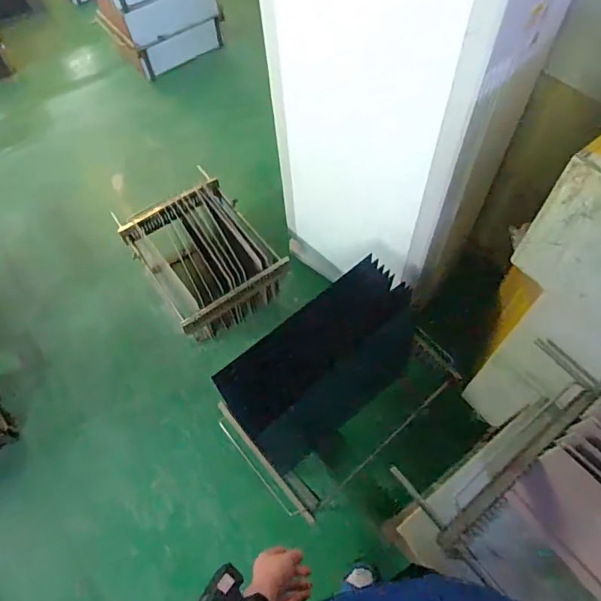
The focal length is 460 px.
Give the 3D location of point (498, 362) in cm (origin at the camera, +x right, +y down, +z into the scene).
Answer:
(47.9, 15.1, 112.4)

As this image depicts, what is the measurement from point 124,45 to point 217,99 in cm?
50.6

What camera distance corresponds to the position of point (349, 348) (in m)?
1.443

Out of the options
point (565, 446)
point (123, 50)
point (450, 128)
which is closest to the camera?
point (565, 446)

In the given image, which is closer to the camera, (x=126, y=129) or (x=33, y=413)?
(x=33, y=413)

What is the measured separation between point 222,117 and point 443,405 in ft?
6.441

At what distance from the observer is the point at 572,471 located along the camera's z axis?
0.707 metres

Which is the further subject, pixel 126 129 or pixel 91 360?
pixel 126 129

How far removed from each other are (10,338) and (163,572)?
1029mm

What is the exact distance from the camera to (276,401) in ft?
4.675

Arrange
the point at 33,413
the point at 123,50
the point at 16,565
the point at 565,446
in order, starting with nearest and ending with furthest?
the point at 565,446 < the point at 16,565 < the point at 33,413 < the point at 123,50

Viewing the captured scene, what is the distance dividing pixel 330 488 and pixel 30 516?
87.4cm

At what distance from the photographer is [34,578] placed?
1273 mm

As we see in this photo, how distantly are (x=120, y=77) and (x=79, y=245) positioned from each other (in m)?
1.135

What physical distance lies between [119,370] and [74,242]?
59.0cm

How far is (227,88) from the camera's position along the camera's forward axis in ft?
8.264

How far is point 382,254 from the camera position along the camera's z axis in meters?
1.451

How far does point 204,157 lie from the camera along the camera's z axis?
2.383 m

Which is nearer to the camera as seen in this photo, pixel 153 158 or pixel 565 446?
pixel 565 446

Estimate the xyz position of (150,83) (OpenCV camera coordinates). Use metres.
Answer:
(-0.774, -1.115, 2.391)

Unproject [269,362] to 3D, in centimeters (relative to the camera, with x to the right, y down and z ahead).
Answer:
(-9.6, 19.2, 143.2)

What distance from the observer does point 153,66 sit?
92.45 inches

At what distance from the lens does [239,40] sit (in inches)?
96.37
